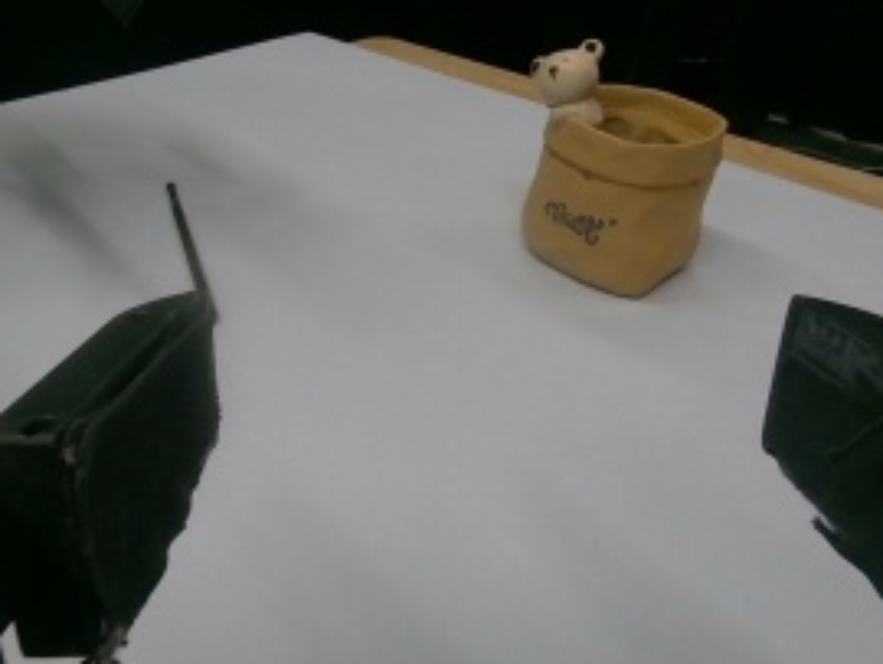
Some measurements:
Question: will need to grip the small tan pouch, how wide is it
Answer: 2.9 inches or so.

